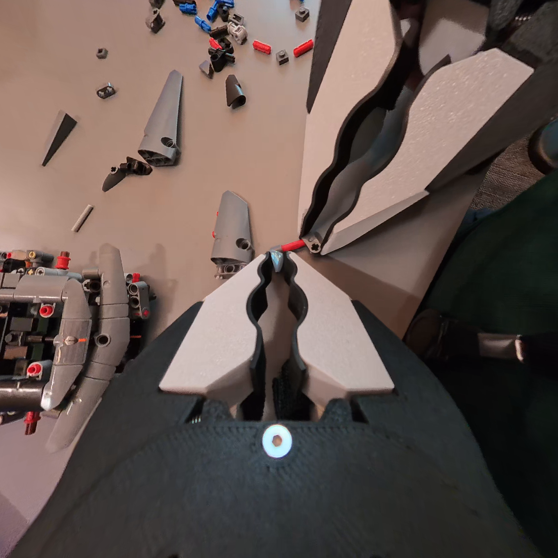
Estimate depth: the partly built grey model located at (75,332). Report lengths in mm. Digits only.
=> 126
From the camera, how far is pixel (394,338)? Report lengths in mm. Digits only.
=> 78
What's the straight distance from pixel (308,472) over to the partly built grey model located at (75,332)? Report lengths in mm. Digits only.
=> 142
